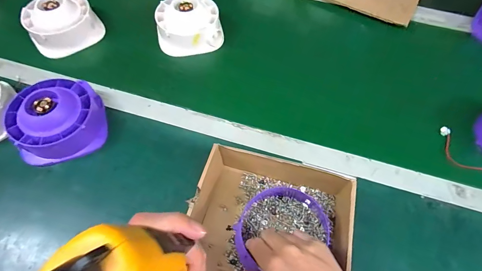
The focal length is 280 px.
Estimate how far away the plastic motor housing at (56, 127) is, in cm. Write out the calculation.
Endpoints: (4, 122), (107, 122)
Physical span ≈ 16.8 cm
Span in the image = 107 − 4 = 103 px
Distance from the camera = focal length × physical span ÷ span in the image = 280 × 16.8 ÷ 103 = 45.7 cm
